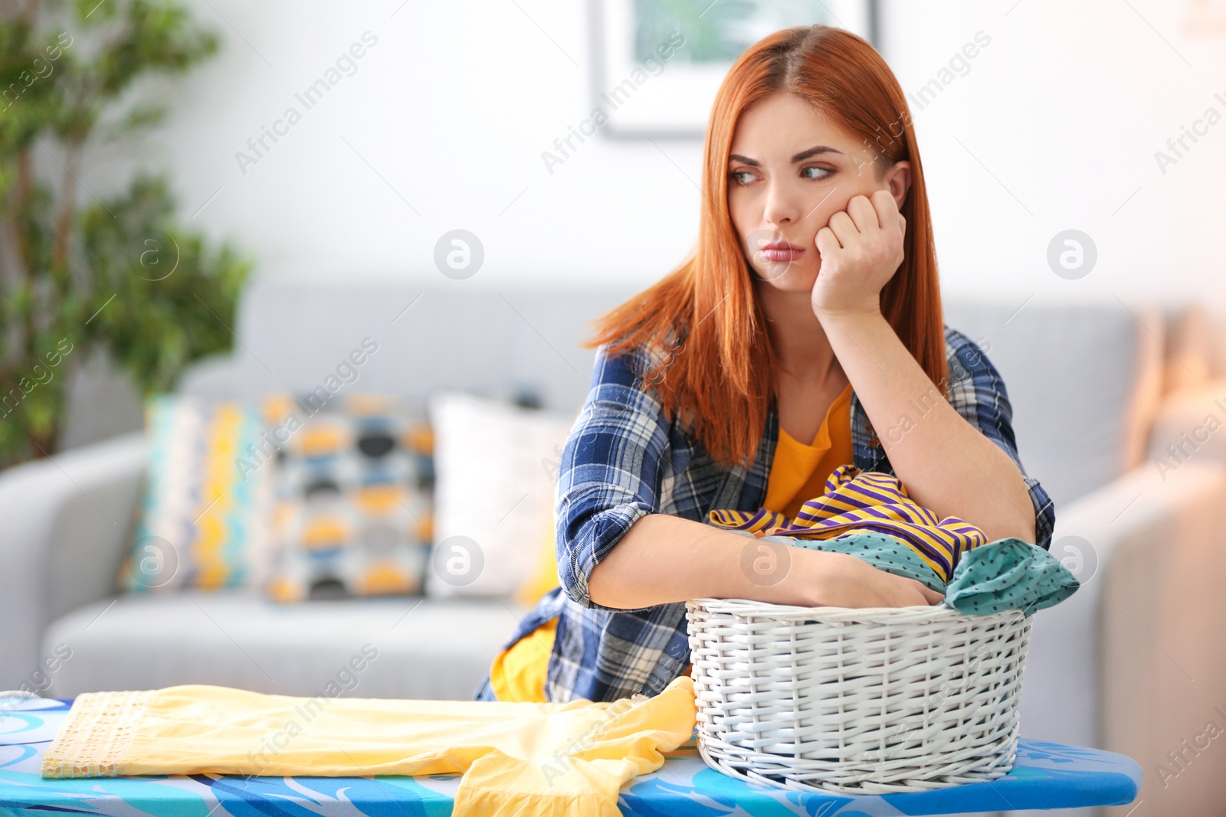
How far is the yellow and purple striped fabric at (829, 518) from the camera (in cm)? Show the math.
Edges: (710, 511), (952, 569)
Actual size ≈ 29.6 cm
Apparent size = √((952 - 710)² + (569 - 511)²) = 249 px
Focal length ≈ 3870 px
Depth = focal length · actual size / apparent size = 3870 · 29.6 / 249 = 460.0 cm
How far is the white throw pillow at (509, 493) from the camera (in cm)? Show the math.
Edges: (500, 401), (500, 596)
Actual size ≈ 33.4 cm
Apparent size = 596 - 401 = 195 px
Depth = focal length · actual size / apparent size = 3870 · 33.4 / 195 = 662.9 cm
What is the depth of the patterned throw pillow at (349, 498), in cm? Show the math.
Edges: (349, 396), (349, 596)
Actual size ≈ 34.6 cm
Apparent size = 596 - 396 = 200 px
Depth = focal length · actual size / apparent size = 3870 · 34.6 / 200 = 669.5 cm
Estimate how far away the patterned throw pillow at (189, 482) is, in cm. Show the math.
Edges: (195, 399), (195, 588)
Actual size ≈ 34.4 cm
Apparent size = 588 - 399 = 189 px
Depth = focal length · actual size / apparent size = 3870 · 34.4 / 189 = 704.4 cm
